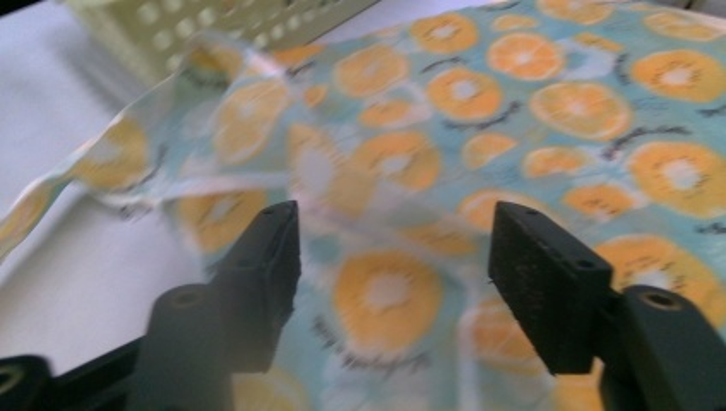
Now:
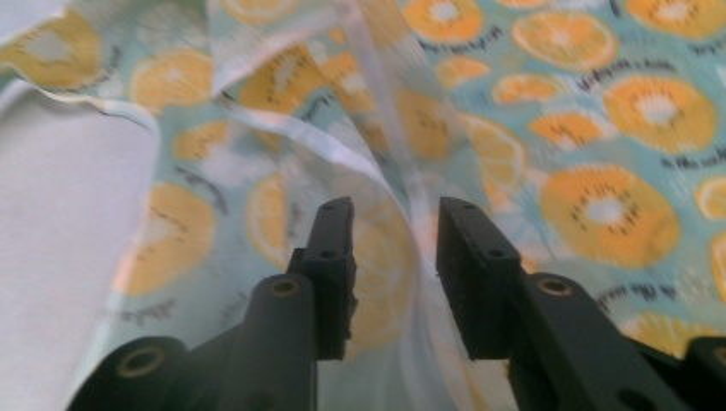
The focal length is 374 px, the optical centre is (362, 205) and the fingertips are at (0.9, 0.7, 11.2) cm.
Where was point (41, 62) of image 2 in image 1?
[96, 165]
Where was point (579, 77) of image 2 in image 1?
[600, 147]
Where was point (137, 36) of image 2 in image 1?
[182, 134]
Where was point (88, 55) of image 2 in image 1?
[136, 154]
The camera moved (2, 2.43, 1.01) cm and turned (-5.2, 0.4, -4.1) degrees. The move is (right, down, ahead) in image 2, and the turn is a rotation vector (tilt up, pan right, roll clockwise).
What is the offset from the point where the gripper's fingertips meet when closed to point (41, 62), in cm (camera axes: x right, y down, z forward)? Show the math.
Same point in image 1: (96, 165)
Lens distortion: small
With the camera's turn undone = (96, 165) rotated by (5.2, -0.4, 4.1) degrees = (92, 110)
Parallax in x = 92 - 41 = 51 px
Pixels from centre = 92 - 362 = -270 px
Depth = (focal length * move right - pixels from centre * move ahead) / parallax = (374 * 2 - (-270) * 1.01) / 51 = (748 - (-272.7)) / 51 = 1020.7 / 51 = 20.0 cm
Right of the camera = (x - centre x) * depth / focal length = (41 - 362) * 20.0 / 374 = -17.2 cm
Down from the camera = (y - centre y) * depth / focal length = (62 - 205) * 20.0 / 374 = -7.6 cm
Offset = (right, down, depth) - fingertips = (-17.2, -7.6, 20.0) - (0.9, 0.7, 11.2) = (-18.1, -8.3, 8.8) cm
Would closing now pinch that exact spot? no
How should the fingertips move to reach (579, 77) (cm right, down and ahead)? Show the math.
Same point in image 1: (600, 147)
Lens distortion: small
With the camera's turn undone = (600, 147) rotated by (5.2, -0.4, 4.1) degrees = (605, 129)
Parallax in y = 129 - 77 = 52 px
Pixels from centre = 129 - 205 = -76 px
Depth = (focal length * move down - pixels from centre * move ahead) / parallax = (374 * 2.43 - (-76) * 1.01) / 52 = (908.82 - (-76.76)) / 52 = 985.58 / 52 = 19.0 cm
Right of the camera: about 11.2 cm
Down from the camera: about -6.5 cm
Offset = (right, down, depth) - fingertips = (11.2, -6.5, 19.0) - (0.9, 0.7, 11.2) = (10.3, -7.2, 7.8) cm
Would closing now pinch that exact spot? no
